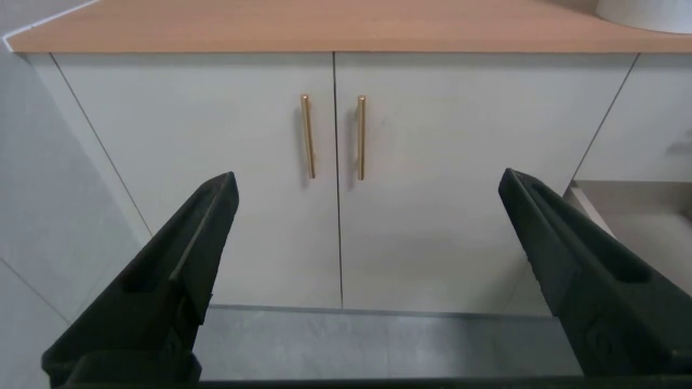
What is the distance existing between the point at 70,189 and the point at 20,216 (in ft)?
0.310

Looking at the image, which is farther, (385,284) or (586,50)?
(385,284)

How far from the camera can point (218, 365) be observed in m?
0.942

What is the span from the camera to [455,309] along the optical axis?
920 mm

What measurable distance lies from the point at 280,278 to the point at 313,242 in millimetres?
160

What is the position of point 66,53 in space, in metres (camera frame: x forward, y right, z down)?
(0.489, -0.394, -0.207)

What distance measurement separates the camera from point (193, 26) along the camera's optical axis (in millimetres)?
507

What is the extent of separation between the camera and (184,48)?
0.466 meters

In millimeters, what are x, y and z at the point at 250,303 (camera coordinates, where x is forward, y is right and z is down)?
(920, -249, 271)

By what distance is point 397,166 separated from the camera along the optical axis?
607 mm

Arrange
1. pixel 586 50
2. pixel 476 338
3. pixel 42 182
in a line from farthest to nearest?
pixel 476 338 → pixel 42 182 → pixel 586 50

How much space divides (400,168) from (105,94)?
47.9 centimetres

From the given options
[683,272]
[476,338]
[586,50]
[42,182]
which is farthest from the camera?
[476,338]

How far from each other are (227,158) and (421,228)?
39.5 cm

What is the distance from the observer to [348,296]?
89.6cm

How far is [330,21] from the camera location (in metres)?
0.525

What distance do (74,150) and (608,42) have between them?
2.667 ft

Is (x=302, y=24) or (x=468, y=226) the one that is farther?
(x=468, y=226)

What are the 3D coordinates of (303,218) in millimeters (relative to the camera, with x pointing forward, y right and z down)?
(702, -83, 38)

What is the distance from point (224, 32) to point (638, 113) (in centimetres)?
62.0

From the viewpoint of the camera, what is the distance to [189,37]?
46.8 cm

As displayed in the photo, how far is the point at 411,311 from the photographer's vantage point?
1.028 m

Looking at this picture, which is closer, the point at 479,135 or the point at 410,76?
the point at 410,76
